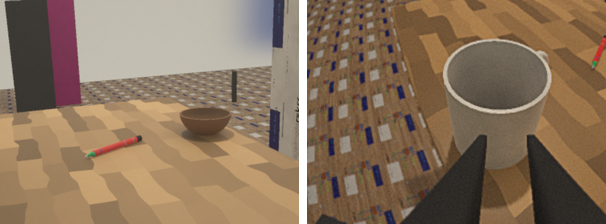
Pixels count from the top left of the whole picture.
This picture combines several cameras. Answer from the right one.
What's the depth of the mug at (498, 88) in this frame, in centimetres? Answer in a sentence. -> The mug at (498, 88) is at a depth of 25.3 cm.
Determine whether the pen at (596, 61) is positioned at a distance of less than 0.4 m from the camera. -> Yes.
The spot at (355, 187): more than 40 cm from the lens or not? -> Yes.
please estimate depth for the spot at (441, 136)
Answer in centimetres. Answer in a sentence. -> In camera coordinates, the spot at (441, 136) has a depth of 25.7 cm.
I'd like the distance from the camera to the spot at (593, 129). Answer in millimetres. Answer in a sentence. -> Measured from the camera, the spot at (593, 129) is 239 mm away.
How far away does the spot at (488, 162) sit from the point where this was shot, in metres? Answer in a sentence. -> In this image, the depth of the spot at (488, 162) is roughly 0.215 m.
